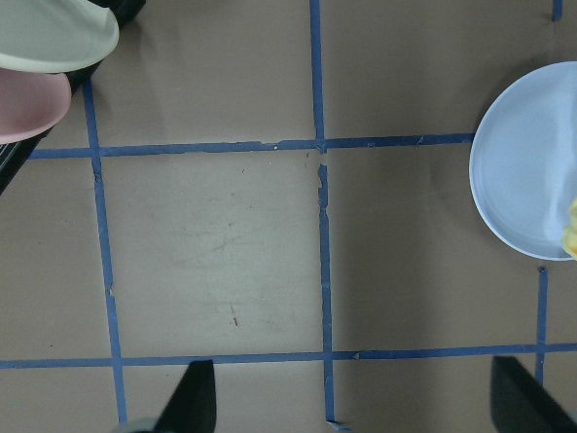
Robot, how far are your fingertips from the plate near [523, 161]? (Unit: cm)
roughly 39 cm
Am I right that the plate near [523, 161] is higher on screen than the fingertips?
yes
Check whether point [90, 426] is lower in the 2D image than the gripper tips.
yes
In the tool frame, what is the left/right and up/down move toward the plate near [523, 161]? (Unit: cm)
21 cm right and 7 cm up
